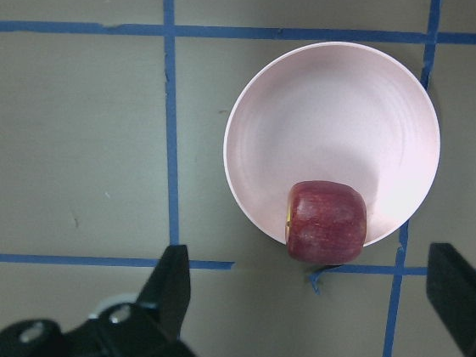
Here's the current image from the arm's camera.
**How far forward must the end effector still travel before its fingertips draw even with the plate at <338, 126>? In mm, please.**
232 mm along the approach axis.

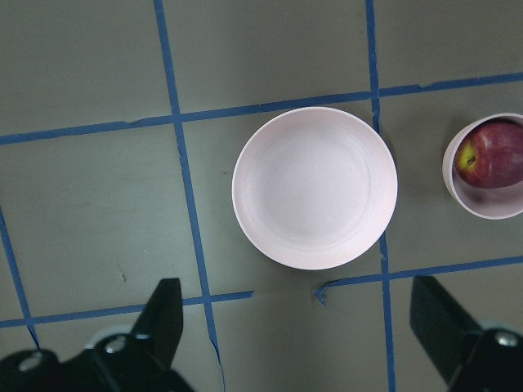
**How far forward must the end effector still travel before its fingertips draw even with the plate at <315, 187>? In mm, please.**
324 mm along the approach axis.

